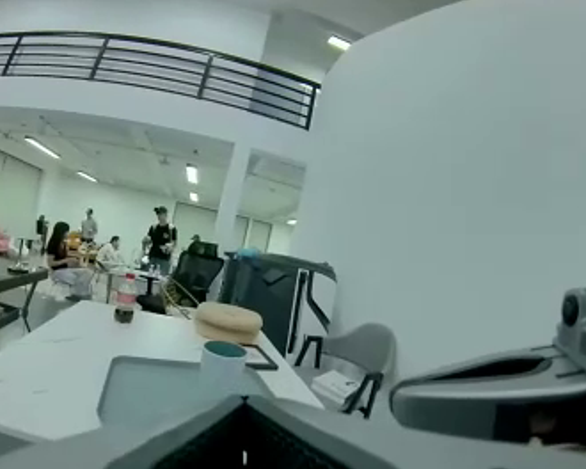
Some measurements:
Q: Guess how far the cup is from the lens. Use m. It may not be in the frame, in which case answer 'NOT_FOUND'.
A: It's 0.39 meters away.
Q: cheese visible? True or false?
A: false
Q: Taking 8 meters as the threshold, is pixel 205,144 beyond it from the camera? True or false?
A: false
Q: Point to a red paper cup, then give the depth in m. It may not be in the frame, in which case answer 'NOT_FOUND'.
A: NOT_FOUND
